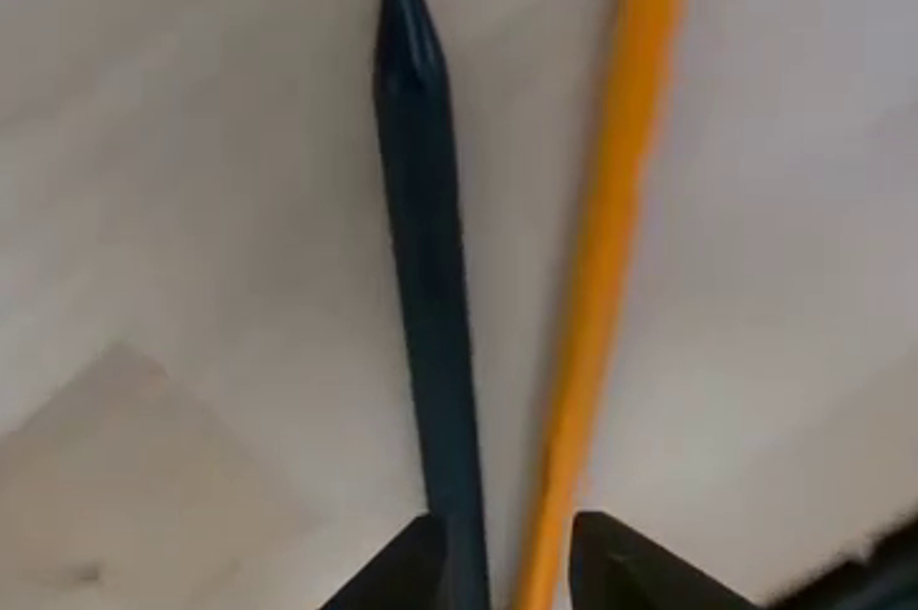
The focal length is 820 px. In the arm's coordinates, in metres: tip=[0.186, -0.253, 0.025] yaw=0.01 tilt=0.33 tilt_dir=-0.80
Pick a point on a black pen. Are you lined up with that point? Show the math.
Black pen: at (432, 331)
Spot straight below the gripper: (439, 411)
Error right in the image ≈ -0.001 m
Error up in the image ≈ 0.016 m
Image right, in the arm's axes = (cos(yaw), sin(yaw)) = (cos(0.01), sin(0.01)) = (1.000, 0.010)
Image up, in the arm's axes = (-sin(yaw), cos(yaw)) = (-0.010, 1.000)
Move = error right · image right + error up · image up = -0.001 · (1.000, 0.010) + 0.016 · (-0.010, 1.000) = (-0.001, 0.016) m
Target = tip + move = (0.186, -0.253) + (-0.001, 0.016) = (0.185, -0.237) m
Length of the move = √((-0.001)² + 0.016²) = 0.016 m
Lined up (within 0.02 m)? 0.016 < 0.02, so yes
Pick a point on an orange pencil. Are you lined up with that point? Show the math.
Orange pencil: at (596, 281)
Spot straight below the gripper: (439, 411)
Error right in the image ≈ 0.025 m
Error up in the image ≈ 0.022 m
Image right, in the arm's axes = (cos(yaw), sin(yaw)) = (cos(0.01), sin(0.01)) = (1.000, 0.010)
Image up, in the arm's axes = (-sin(yaw), cos(yaw)) = (-0.010, 1.000)
Move = error right · image right + error up · image up = 0.025 · (1.000, 0.010) + 0.022 · (-0.010, 1.000) = (0.025, 0.022) m
Target = tip + move = (0.186, -0.253) + (0.025, 0.022) = (0.211, -0.231) m
Length of the move = √(0.025² + 0.022²) = 0.033 m
Lined up (within 0.02 m)? 0.033 ≥ 0.02, so no
